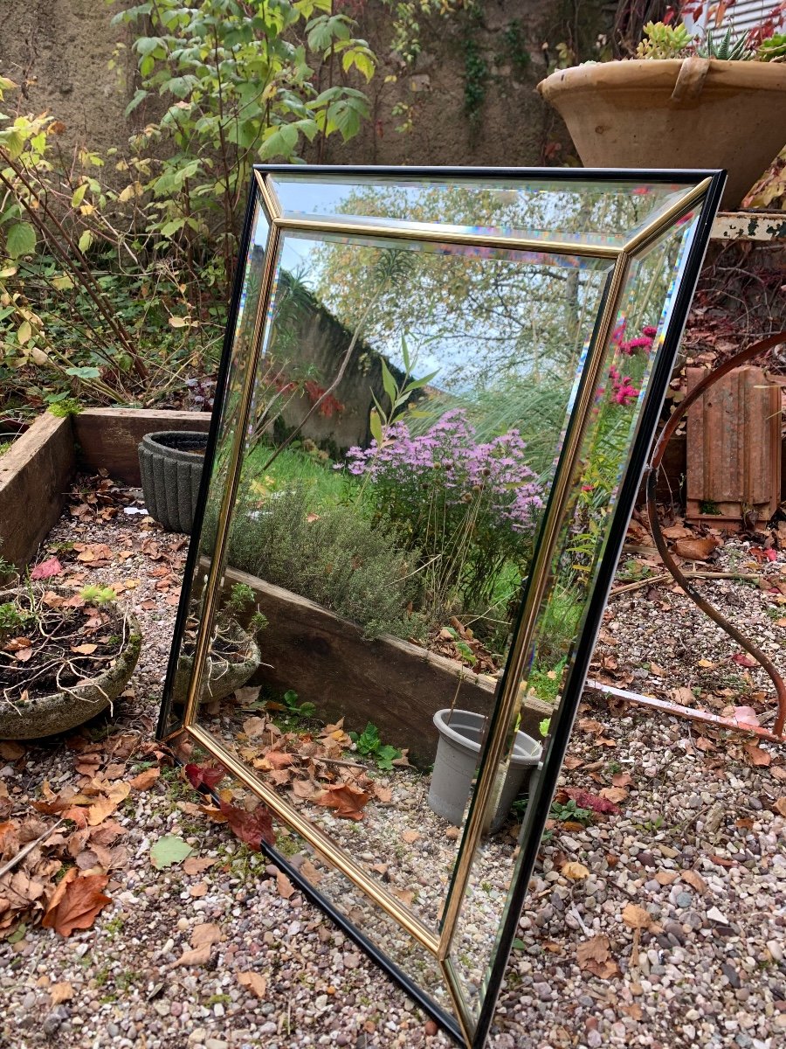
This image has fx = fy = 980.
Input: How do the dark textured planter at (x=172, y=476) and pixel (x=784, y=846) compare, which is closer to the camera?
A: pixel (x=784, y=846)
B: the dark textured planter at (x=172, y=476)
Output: A
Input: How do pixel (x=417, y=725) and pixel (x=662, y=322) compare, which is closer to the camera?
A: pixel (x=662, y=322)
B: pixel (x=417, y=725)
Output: A
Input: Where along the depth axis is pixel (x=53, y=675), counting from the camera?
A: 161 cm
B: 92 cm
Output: A
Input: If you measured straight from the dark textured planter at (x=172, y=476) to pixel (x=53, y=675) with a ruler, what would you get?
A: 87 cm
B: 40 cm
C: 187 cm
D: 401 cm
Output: A
